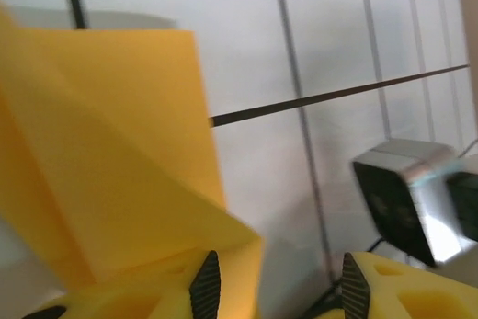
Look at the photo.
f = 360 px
Prompt: The orange-yellow paper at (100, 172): offset from the fingertips, in the hand frame?
1: right: 1.9 in; up: 0.8 in; forward: 0.5 in
2: left: 1.9 in; up: 0.8 in; forward: 0.5 in
Response: 2

